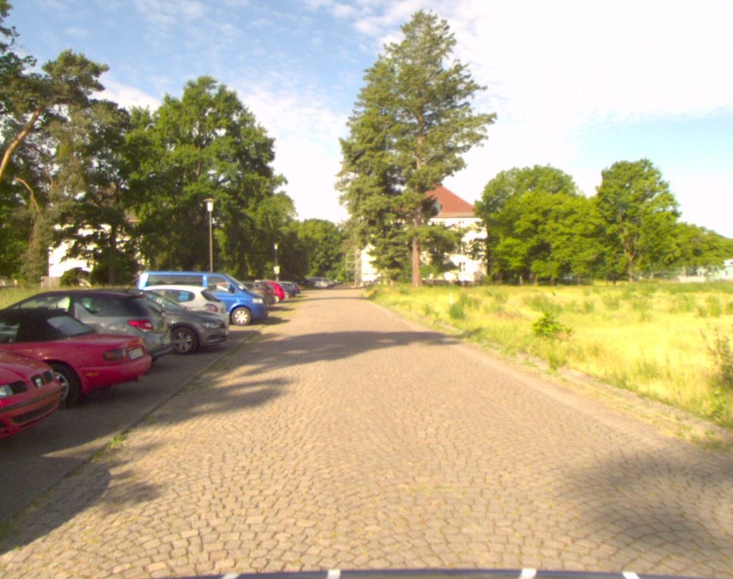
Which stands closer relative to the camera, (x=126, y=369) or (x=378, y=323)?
(x=126, y=369)

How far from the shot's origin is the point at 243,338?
1690 centimetres

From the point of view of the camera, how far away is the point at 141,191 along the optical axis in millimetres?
56619

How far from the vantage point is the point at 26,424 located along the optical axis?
517cm

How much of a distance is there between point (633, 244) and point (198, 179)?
54822 millimetres

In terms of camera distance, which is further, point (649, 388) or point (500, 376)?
point (500, 376)

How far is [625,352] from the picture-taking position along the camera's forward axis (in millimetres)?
11522

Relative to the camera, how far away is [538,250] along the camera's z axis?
70.2m

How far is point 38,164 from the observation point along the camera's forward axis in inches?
1730

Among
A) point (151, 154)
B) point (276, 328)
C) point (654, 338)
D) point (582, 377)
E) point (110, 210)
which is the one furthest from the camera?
point (151, 154)

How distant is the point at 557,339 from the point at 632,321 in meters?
7.33

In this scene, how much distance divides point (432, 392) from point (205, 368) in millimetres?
5052

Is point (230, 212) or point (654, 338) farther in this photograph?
point (230, 212)

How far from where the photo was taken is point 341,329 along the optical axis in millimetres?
18346

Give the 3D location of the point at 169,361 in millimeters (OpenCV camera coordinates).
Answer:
(-3669, 1317, 10481)

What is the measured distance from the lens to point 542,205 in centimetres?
6523

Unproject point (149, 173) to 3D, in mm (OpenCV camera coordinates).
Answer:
(-25690, -13691, 66357)

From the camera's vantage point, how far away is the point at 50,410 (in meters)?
5.58

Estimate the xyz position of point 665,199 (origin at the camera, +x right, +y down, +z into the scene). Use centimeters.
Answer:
(2471, -744, 4923)

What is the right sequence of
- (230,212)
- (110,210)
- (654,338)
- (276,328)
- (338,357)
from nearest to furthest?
(338,357)
(654,338)
(276,328)
(110,210)
(230,212)

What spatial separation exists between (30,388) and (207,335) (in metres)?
6.97

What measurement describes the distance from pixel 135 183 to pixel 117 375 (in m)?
56.0

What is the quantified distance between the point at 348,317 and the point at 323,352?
10.7 meters
